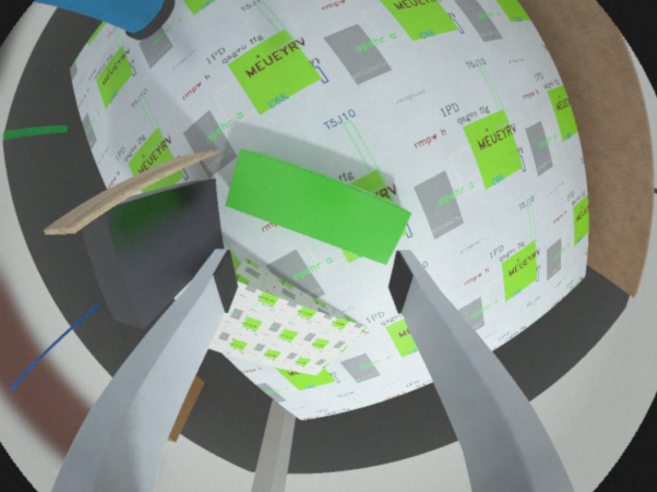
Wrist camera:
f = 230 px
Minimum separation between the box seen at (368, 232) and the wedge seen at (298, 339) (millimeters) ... 69
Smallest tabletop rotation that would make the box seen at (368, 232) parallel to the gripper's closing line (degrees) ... 20
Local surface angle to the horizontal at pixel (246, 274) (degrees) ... 90
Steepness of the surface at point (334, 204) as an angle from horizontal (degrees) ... 0
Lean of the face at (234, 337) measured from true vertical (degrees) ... 75
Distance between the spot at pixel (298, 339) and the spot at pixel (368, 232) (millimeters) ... 179
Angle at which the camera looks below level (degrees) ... 69
